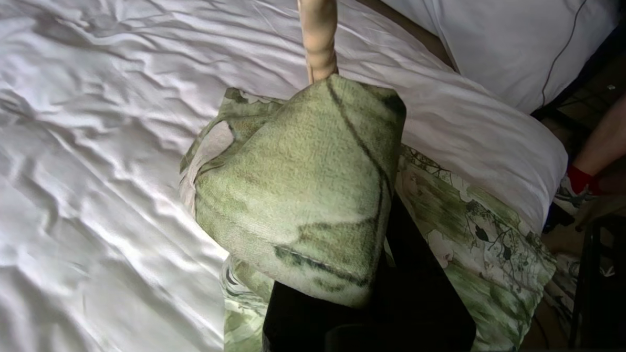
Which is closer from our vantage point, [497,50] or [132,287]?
[132,287]

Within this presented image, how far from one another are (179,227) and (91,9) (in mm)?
380

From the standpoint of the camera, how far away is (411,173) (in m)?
0.466

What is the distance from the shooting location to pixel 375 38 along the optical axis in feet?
2.029

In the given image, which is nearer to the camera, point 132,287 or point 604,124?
point 132,287

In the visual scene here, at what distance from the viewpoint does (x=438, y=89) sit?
574 millimetres

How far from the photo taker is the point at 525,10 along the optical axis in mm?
952

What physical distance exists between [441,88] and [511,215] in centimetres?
23.6

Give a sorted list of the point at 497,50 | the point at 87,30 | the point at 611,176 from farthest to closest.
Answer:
the point at 611,176 → the point at 497,50 → the point at 87,30

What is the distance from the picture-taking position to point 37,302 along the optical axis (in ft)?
0.978

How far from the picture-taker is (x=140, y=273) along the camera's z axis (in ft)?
1.082

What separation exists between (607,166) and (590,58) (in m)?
0.401

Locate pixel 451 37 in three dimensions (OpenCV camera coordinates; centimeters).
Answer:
(43.4, -43.6, 107.7)

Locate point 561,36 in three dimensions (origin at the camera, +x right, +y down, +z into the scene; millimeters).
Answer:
(681, -382, 940)

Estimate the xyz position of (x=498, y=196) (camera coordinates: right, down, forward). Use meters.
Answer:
(0.264, 0.030, 0.486)

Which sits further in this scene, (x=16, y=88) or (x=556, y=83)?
(x=556, y=83)

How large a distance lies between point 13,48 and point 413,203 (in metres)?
0.540

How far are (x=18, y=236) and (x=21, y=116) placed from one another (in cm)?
15.0

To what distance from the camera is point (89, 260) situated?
0.325 meters

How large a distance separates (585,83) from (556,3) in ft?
1.110

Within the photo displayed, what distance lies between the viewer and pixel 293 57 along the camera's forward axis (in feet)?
1.735

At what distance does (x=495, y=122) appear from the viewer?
56.6cm

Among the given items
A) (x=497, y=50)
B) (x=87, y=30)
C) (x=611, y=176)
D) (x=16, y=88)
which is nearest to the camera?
(x=16, y=88)
